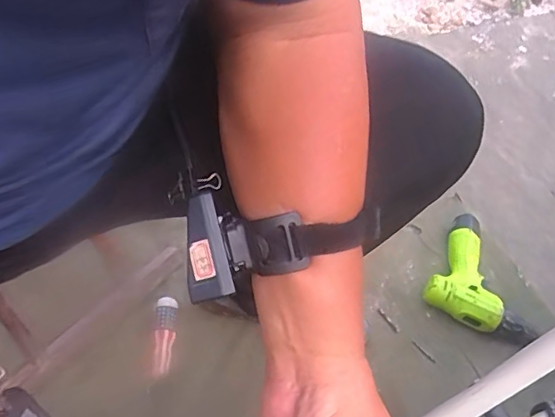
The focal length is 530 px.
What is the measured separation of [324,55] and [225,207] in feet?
0.396

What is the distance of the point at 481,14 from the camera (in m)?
1.414

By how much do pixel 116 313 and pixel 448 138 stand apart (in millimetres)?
508

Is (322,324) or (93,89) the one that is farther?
(322,324)

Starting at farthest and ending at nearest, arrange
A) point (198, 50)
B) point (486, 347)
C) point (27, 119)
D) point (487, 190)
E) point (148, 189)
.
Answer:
point (487, 190), point (486, 347), point (148, 189), point (198, 50), point (27, 119)

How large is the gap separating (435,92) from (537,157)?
31.28 inches

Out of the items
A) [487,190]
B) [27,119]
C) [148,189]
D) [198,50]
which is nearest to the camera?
[27,119]

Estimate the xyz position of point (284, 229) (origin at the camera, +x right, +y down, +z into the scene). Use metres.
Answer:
(0.004, 0.012, 0.317)

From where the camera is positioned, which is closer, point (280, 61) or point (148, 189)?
point (280, 61)

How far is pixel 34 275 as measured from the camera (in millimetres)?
693

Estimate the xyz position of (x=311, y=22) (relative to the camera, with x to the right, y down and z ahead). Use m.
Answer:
(0.019, -0.107, 0.304)

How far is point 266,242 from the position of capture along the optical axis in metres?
0.314

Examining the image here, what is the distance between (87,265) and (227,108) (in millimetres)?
487

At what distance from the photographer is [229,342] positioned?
745 millimetres

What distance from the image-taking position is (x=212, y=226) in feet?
1.107

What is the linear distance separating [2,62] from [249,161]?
6.01 inches

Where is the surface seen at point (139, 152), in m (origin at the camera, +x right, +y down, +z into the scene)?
(-0.112, -0.046, 0.428)

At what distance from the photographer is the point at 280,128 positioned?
1.026ft

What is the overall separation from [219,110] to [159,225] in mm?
500

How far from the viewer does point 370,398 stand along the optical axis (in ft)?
1.038

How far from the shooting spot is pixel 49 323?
676 mm

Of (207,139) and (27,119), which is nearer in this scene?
(27,119)

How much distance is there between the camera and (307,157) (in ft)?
1.029
